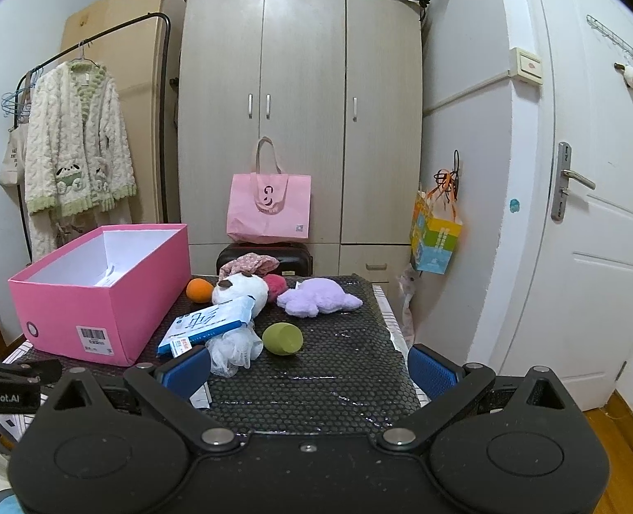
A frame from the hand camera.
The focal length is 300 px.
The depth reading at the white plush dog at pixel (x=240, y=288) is 413 millimeters.
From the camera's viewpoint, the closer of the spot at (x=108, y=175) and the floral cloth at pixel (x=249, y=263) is the floral cloth at pixel (x=249, y=263).
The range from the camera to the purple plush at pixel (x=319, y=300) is 447 millimeters.
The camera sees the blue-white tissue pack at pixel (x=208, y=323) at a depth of 347 millimeters.
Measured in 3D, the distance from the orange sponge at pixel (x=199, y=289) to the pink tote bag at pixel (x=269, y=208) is 722 millimeters.
